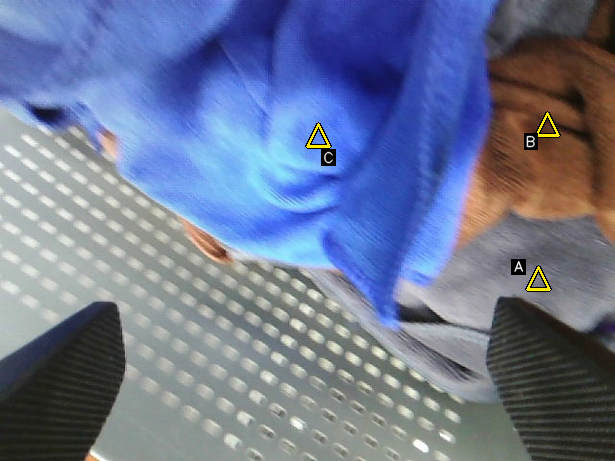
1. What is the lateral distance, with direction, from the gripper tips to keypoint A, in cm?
right: 8.8
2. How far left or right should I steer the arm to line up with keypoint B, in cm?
right: 8.3
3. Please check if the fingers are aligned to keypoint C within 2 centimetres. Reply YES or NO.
NO
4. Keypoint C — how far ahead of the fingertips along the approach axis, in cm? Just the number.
6.8
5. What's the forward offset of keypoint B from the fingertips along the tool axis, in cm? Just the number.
5.9
